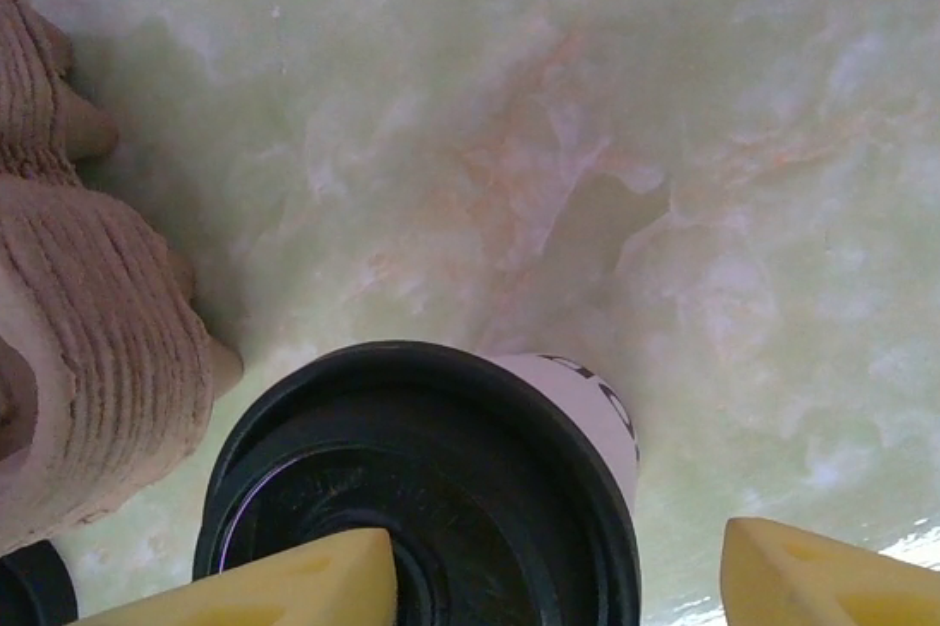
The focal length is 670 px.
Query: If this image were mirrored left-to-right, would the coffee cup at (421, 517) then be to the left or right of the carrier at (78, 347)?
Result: Left
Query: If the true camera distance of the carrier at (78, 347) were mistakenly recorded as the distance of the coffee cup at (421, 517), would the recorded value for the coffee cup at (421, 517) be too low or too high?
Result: Too high
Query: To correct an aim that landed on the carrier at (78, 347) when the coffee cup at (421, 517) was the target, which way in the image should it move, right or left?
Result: Right
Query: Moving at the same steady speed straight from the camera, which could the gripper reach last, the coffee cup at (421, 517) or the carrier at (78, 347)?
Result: The carrier
